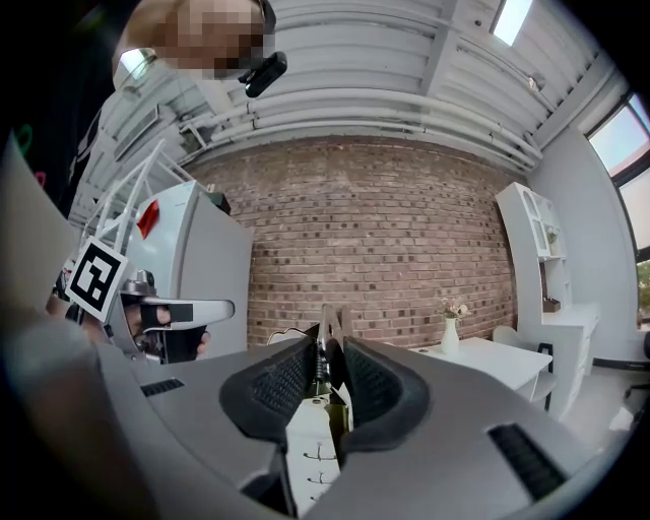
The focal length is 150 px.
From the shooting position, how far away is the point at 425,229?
3.365ft

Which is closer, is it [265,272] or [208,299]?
[208,299]

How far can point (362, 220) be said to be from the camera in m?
1.071

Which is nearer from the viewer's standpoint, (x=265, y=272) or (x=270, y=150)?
(x=265, y=272)

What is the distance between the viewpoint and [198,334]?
6.18 inches

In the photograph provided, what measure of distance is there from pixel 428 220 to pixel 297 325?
1217mm

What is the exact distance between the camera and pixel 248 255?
961mm

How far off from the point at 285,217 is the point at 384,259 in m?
0.777

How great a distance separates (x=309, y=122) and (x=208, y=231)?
1288 millimetres

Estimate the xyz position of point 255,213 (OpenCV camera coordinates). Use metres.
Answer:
(-0.586, -0.376, 1.150)

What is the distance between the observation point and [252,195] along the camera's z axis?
3.924 feet

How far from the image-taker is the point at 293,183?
118.8 cm

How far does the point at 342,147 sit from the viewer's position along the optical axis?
4.099 ft

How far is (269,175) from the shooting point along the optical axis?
1231 mm

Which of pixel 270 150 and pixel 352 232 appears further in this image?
pixel 270 150

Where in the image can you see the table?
(493, 363)

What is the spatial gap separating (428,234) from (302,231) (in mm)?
932

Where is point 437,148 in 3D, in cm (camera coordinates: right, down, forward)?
(115.0, -117.2, 119.6)
